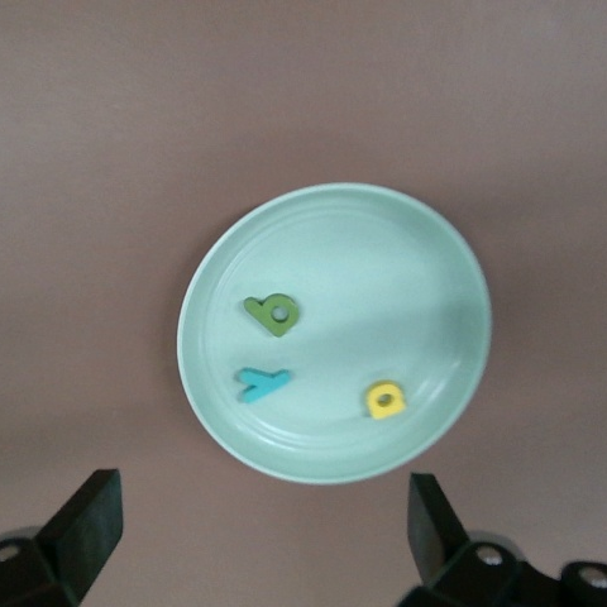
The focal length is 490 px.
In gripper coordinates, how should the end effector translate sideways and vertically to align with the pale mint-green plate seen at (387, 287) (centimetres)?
Right 6.9 cm and up 5.3 cm
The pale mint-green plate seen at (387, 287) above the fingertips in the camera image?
Yes
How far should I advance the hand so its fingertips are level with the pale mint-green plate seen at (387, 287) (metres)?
Around 0.163 m
